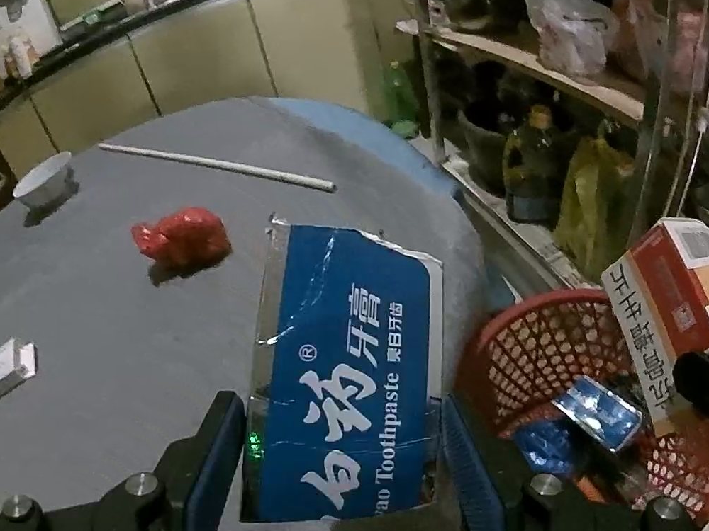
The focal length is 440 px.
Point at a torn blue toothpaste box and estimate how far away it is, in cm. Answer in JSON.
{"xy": [350, 364], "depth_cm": 11.7}
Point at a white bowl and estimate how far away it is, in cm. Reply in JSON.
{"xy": [45, 183], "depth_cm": 52.3}
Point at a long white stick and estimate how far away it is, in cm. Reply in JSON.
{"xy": [232, 168], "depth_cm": 49.1}
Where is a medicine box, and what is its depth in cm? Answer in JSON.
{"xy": [687, 314], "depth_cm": 12.8}
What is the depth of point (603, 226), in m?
0.655
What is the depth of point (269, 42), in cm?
133.3
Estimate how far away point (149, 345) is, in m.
0.327
